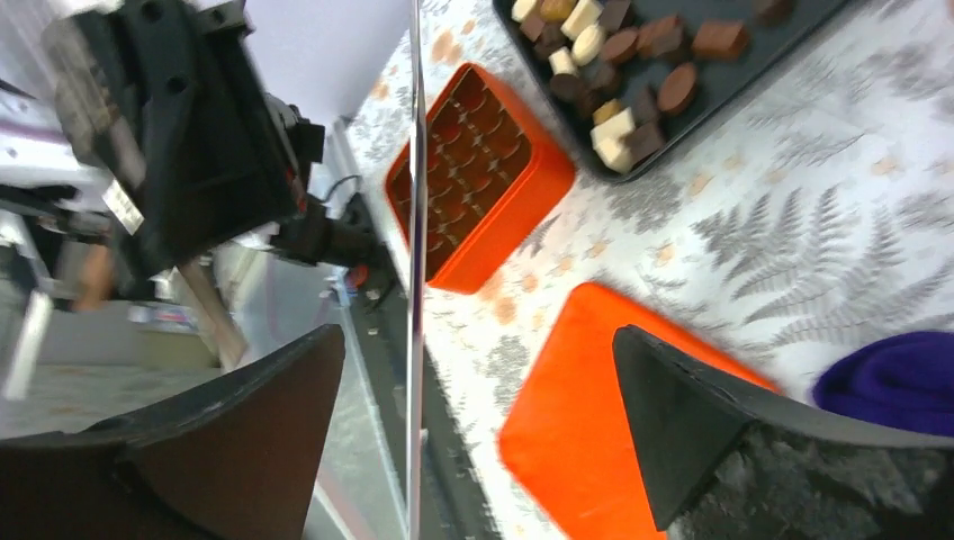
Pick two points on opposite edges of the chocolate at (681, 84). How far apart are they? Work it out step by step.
Physical size: about 4.0 cm
Endpoints: (661, 112), (694, 68)
Size in the image = sqrt((694 - 661)^2 + (112 - 68)^2) = 55 px
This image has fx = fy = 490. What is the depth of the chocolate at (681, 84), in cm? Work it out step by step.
Distance from the camera = focal length * physical size / size in the image = 490 * 4.0 / 55 = 35.6 cm
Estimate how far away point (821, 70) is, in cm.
32.0
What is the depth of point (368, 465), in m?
0.594
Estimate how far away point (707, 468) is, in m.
0.091
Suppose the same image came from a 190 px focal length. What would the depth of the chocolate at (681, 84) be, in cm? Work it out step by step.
Distance from the camera = focal length * physical size / size in the image = 190 * 4.0 / 55 = 13.8 cm
